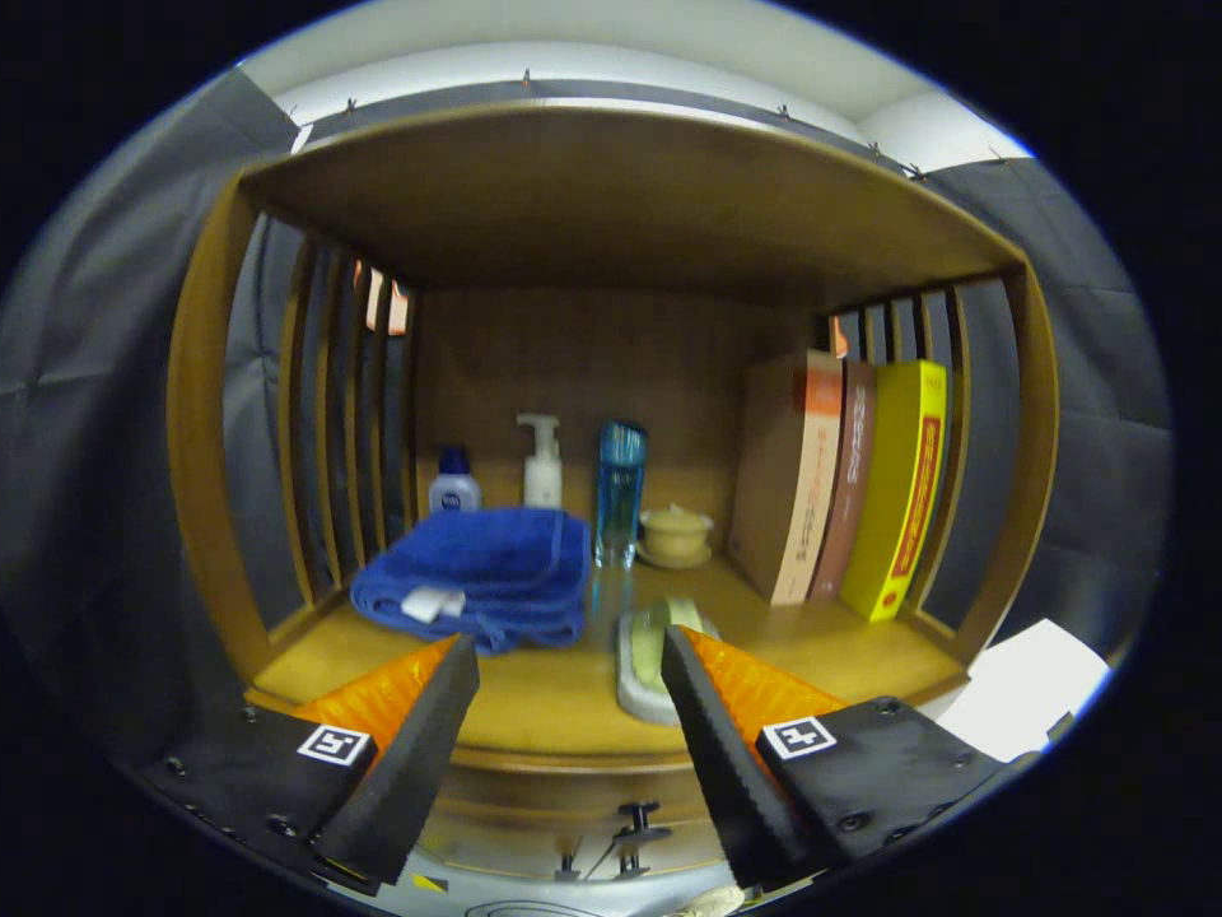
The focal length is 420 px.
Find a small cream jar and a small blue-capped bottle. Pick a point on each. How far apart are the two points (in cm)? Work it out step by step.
Small cream jar: at (676, 535), depth: about 43.9 cm
Small blue-capped bottle: at (453, 484), depth: about 47.2 cm
Gap in the image plane: about 25.8 cm
Depth gap = 47.2 - 43.9 = 3.3 cm
Straight-line distance = sqrt(gap in the image plane^2 + depth gap^2) = sqrt(25.8^2 + 3.3^2) = 26.0 cm
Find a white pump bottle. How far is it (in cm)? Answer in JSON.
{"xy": [541, 465], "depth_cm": 47.4}
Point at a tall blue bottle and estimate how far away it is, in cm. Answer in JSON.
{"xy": [620, 490], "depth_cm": 45.8}
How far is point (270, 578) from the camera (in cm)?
73.4
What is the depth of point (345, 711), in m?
0.081
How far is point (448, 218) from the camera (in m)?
0.258
